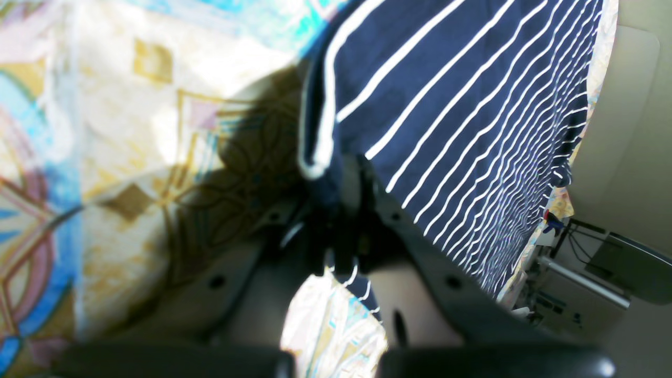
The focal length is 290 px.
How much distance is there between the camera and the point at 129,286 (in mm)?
83

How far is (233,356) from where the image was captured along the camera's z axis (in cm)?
4.1

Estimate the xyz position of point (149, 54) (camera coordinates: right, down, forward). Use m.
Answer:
(-0.046, -0.033, 0.067)

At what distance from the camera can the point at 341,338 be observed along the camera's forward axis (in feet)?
0.585

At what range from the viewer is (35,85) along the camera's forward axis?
56 mm

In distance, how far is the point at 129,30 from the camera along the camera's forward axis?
0.206 ft

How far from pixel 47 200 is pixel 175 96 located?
3.7 centimetres

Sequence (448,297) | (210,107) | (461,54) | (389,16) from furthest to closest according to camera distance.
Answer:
(461,54), (389,16), (210,107), (448,297)

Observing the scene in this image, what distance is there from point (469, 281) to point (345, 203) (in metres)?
0.044

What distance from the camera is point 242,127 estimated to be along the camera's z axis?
0.089 meters

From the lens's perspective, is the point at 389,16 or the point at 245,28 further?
the point at 389,16

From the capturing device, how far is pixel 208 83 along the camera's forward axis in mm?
78

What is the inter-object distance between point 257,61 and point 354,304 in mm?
145

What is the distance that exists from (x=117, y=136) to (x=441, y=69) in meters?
0.135

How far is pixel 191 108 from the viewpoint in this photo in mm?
77

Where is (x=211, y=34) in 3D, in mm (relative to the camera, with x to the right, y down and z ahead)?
(-34, -41, 74)

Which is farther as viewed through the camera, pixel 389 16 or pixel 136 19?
pixel 389 16

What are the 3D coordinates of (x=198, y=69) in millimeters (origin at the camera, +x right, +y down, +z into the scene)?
(-38, -32, 75)

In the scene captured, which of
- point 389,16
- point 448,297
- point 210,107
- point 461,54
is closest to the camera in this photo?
point 448,297

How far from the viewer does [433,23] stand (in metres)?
0.123

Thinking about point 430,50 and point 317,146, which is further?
point 430,50

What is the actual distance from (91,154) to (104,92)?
0.049 ft
